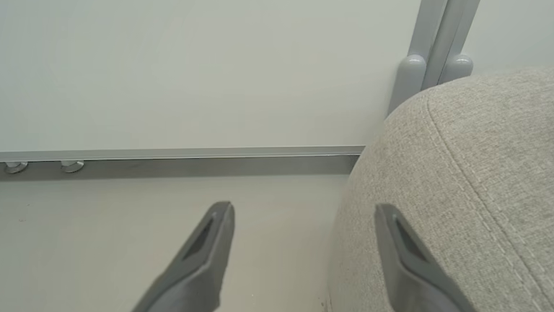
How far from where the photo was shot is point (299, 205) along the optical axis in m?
0.58

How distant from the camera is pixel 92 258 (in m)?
0.50

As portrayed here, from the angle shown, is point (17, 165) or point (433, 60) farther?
point (17, 165)

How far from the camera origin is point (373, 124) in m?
0.56

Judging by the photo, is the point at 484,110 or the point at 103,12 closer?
the point at 484,110

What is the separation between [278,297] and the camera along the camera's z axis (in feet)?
1.50

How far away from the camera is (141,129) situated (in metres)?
0.55

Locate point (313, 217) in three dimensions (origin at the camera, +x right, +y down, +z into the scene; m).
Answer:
(0.060, 0.101, 0.563)

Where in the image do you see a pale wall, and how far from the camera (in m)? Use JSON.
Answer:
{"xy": [119, 33], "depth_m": 0.460}

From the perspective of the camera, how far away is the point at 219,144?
1.879 ft

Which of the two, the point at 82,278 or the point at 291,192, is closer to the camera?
the point at 82,278

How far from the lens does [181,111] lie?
533 millimetres

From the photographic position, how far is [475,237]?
15.1 cm

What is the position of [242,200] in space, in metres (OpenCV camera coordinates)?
(-0.058, 0.076, 0.592)

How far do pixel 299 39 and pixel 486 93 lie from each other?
0.985 feet

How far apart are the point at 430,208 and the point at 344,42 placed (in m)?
0.35

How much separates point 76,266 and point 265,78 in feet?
1.24

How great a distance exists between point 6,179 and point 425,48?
2.378ft
